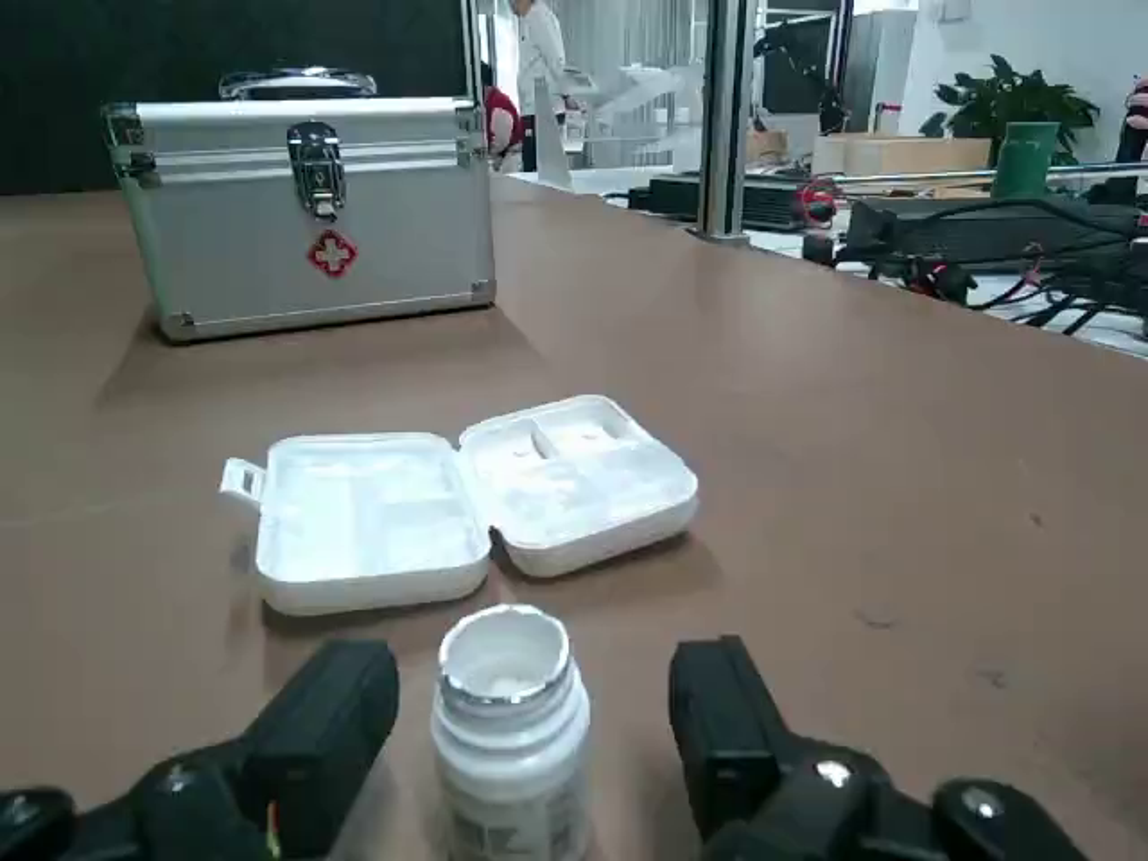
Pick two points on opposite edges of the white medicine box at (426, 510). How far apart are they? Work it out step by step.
True size: about 15.2 cm
Edges: (258, 535), (691, 472)
Size in the image = sqrt((691 - 258)^2 + (535 - 472)^2) = 438 px
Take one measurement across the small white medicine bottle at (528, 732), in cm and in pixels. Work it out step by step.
True size: about 3.0 cm
Edges: (433, 732), (587, 732)
Size in the image = 587 - 433 = 154 px
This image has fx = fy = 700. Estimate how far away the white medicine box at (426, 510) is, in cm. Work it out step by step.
Depth = focal length * true size / size in the image = 700 * 15.2 / 438 = 24.3 cm
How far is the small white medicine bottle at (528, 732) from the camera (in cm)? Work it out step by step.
Depth = focal length * true size / size in the image = 700 * 3.0 / 154 = 13.6 cm
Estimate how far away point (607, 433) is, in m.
0.31
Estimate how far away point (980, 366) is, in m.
0.43
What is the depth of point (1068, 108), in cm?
307.1
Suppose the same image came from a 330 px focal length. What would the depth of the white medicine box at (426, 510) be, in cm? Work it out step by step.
Depth = focal length * true size / size in the image = 330 * 15.2 / 438 = 11.5 cm
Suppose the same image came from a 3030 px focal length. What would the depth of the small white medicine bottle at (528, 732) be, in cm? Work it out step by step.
Depth = focal length * true size / size in the image = 3030 * 3.0 / 154 = 59.0 cm
